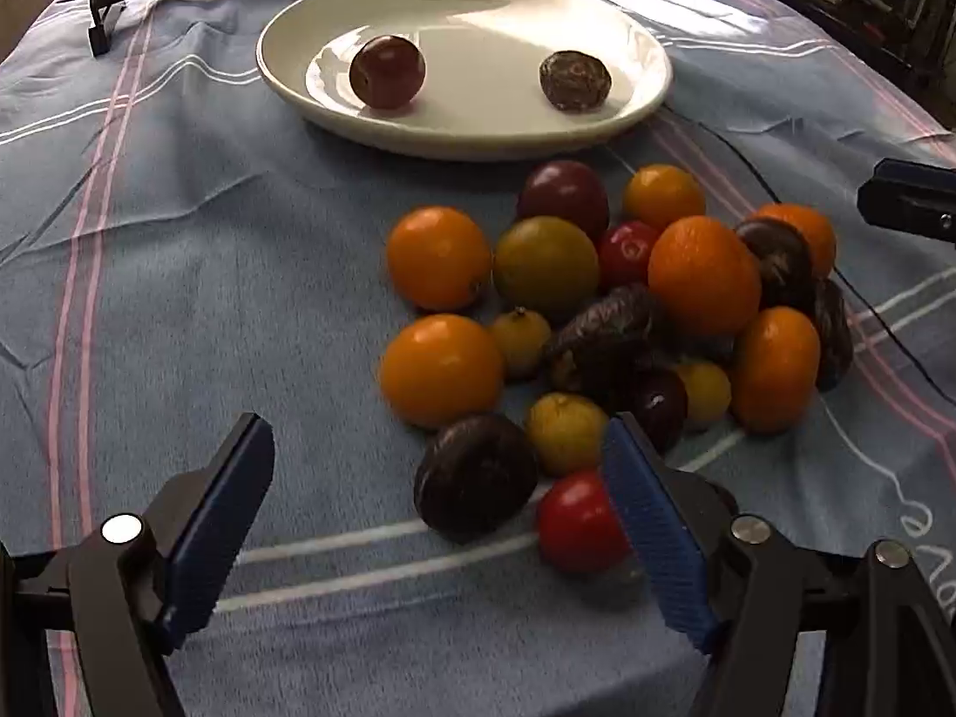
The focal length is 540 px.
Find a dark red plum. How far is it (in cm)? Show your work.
Location: (387, 71)
Edge pixels: (360, 100), (415, 45)
Size in the image = √((415 - 360)² + (100 - 45)²) = 78 px
True size ≈ 4.2 cm
Distance from the camera = focal length · true size / size in the image = 540 · 4.2 / 78 = 29.1 cm
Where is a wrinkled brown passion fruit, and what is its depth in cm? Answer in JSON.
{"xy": [575, 79], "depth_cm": 28.0}
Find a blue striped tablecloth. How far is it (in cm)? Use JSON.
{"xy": [93, 324], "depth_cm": 19.3}
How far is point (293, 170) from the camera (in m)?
0.252
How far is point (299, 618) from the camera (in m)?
0.127
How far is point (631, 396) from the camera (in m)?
0.156
